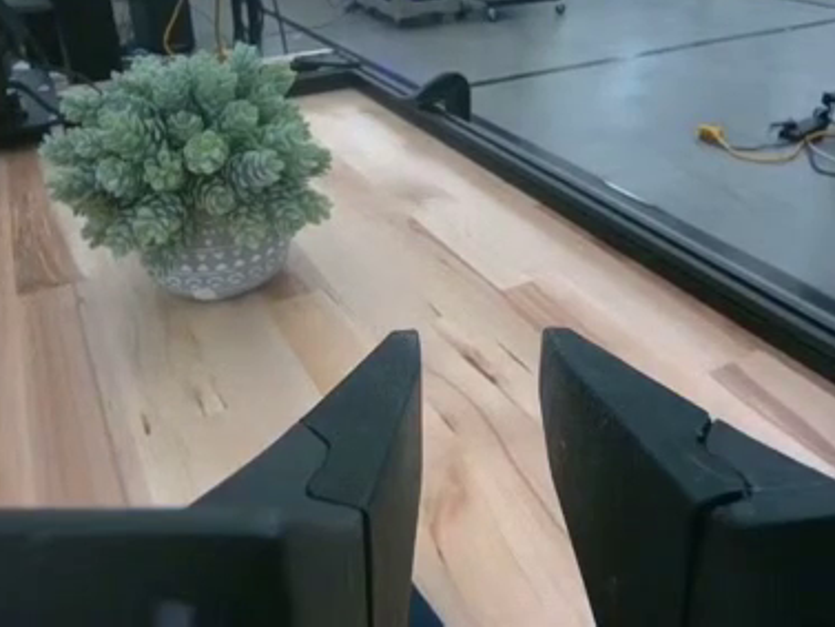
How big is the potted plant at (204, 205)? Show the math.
True span ≈ 14.0 cm
Edge pixels: (139, 59), (243, 291)
Span in the image = √((243 − 139)² + (291 − 59)²) = 254 px
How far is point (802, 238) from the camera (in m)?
2.18
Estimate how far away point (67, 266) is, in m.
0.47
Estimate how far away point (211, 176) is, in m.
0.36
